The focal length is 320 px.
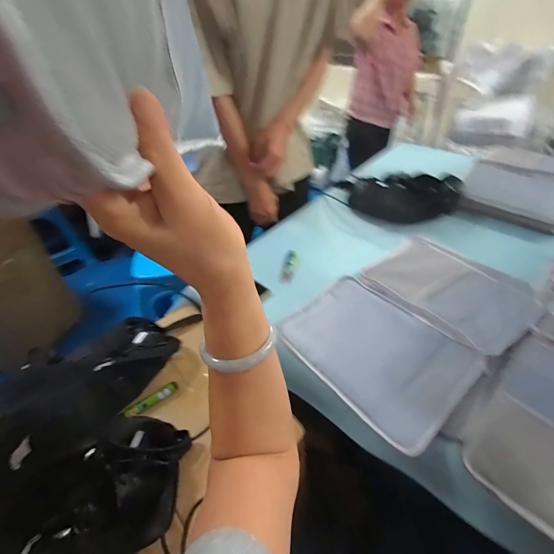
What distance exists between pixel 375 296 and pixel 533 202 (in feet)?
2.409

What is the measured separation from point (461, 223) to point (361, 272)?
40.6 centimetres

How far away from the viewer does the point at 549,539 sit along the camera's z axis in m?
0.360

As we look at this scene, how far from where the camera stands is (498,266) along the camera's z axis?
32.55 inches

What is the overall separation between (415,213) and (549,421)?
2.083 feet

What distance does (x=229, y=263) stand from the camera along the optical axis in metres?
0.207

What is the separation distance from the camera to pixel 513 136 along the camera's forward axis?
161.5 cm

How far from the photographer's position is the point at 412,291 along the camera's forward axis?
0.660 metres

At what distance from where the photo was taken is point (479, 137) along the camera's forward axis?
175.9 cm

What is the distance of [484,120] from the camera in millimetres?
1677

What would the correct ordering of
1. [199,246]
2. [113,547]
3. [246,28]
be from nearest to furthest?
[199,246], [113,547], [246,28]

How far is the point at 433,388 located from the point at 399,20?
1.776 metres

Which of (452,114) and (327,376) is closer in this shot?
(327,376)

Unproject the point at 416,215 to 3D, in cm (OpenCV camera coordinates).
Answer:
(42.2, -18.3, 93.4)

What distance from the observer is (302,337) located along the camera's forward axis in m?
0.595

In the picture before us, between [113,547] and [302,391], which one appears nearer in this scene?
[113,547]

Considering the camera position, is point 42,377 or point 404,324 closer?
point 42,377

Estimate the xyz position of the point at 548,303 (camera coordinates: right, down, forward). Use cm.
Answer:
(54.1, 5.3, 60.0)

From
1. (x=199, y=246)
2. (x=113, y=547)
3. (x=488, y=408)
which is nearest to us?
(x=199, y=246)

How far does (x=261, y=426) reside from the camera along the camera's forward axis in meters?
0.290

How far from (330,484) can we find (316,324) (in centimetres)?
47.2

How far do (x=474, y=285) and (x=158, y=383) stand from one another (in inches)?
26.22

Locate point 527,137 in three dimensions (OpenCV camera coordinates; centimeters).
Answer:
(133.1, -73.6, 161.0)
